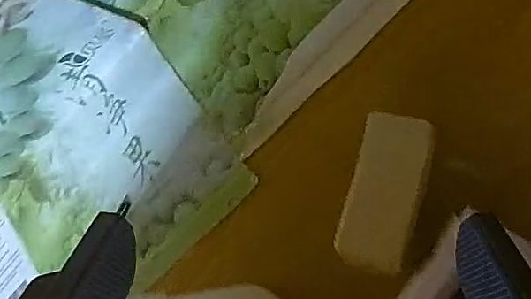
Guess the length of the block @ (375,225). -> Approximately 5.9 centimetres
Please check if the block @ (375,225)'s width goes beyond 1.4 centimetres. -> Yes
